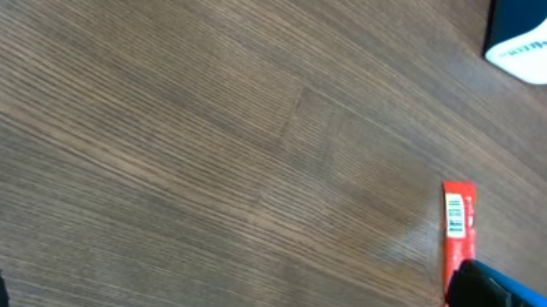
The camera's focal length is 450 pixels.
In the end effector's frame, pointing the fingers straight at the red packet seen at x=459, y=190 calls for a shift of 18 cm right and 13 cm down.
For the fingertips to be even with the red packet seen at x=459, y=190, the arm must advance 22 cm.
